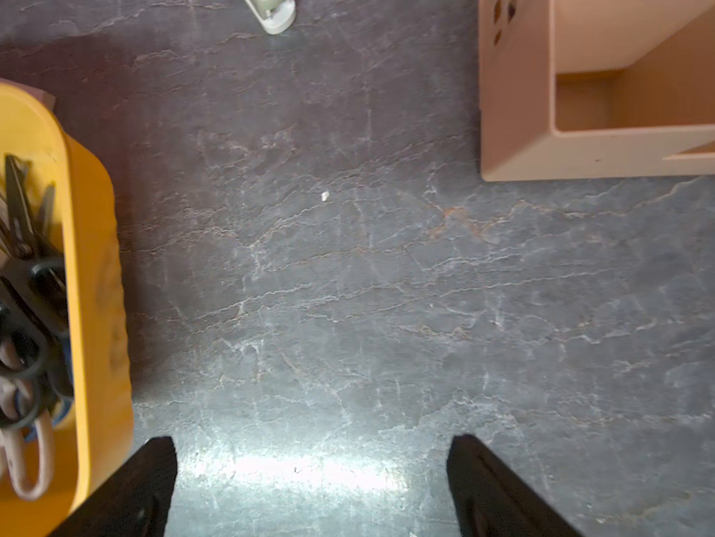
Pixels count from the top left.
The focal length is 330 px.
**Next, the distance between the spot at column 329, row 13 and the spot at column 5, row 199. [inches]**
Around 10.7 in.

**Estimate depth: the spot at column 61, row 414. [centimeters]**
Around 19.4 cm.

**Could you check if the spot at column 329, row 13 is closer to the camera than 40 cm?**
Yes.

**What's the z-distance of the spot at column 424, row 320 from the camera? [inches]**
Around 10.3 in.

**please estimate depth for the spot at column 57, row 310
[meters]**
Around 0.183 m.

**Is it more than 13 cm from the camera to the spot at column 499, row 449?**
Yes.

